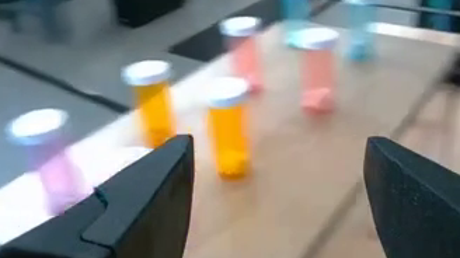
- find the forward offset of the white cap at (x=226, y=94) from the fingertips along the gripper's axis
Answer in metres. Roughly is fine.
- Roughly 0.15 metres.
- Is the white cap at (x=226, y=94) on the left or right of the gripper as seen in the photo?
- From what I can see, left.
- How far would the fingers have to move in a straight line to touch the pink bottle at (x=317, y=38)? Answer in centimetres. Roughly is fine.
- My estimate: 23 centimetres.
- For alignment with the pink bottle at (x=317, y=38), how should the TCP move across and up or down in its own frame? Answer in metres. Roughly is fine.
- Move the gripper 0.04 metres to the right and 0.03 metres down.
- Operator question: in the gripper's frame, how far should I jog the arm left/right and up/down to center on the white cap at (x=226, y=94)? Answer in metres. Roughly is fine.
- The in-plane displacement from the gripper axis to the white cap at (x=226, y=94) amounts to 0.02 metres to the left and 0.04 metres down.
